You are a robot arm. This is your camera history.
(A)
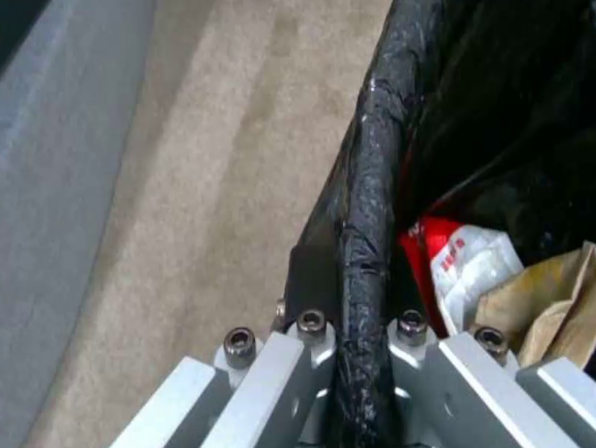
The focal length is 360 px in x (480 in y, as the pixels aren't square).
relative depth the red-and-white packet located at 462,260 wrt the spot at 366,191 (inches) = 6.1
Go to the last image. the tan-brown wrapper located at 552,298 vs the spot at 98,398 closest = tan-brown wrapper located at 552,298
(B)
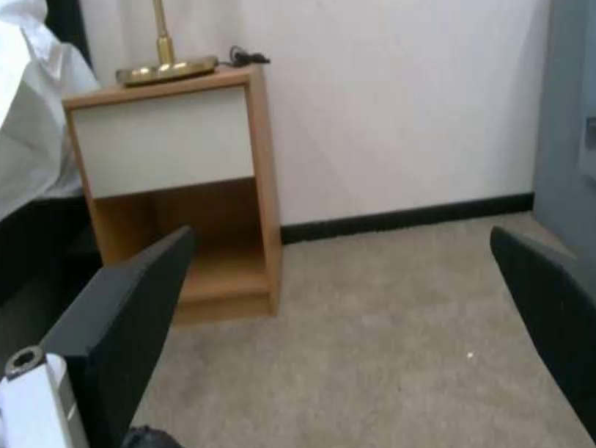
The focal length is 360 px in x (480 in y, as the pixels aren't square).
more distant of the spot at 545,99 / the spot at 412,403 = spot at 545,99
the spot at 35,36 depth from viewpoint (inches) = 32.5
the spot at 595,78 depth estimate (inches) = 34.2
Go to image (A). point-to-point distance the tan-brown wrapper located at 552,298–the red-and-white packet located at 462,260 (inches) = 2.3
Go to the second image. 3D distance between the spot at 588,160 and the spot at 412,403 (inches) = 24.3
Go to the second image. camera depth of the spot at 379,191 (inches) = 44.8
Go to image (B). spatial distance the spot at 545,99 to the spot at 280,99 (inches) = 30.6
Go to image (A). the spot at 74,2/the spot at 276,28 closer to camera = spot at 74,2
